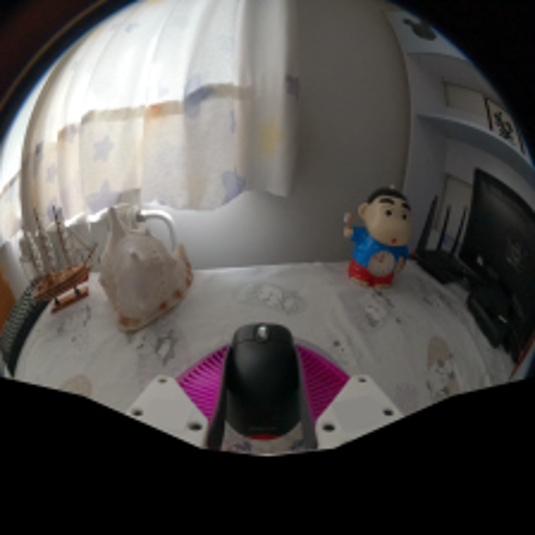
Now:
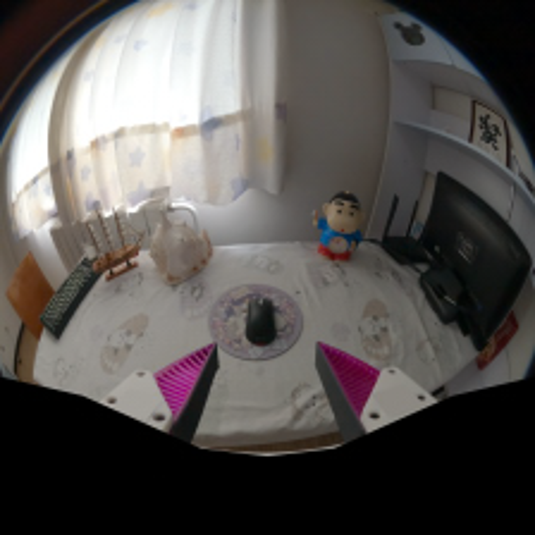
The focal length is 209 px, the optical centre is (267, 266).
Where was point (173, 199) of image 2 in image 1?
[143, 204]
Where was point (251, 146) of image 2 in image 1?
[251, 132]
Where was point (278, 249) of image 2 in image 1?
[292, 273]
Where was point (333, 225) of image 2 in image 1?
[377, 235]
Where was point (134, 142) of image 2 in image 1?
[103, 129]
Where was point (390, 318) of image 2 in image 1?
[454, 359]
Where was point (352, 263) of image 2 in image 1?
[395, 289]
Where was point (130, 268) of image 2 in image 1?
[79, 298]
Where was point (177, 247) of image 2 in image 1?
[130, 269]
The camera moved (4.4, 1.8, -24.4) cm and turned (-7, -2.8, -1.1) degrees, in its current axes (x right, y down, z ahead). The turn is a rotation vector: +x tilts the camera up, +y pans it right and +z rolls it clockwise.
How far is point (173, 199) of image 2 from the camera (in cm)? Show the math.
Match in image 1: (143, 204)
Lens distortion: too large to triangulate
Estimated depth ≈ 76.5 cm
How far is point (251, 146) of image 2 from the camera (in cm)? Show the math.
Match in image 1: (251, 132)
Lens distortion: too large to triangulate
Estimated depth ≈ 69.3 cm
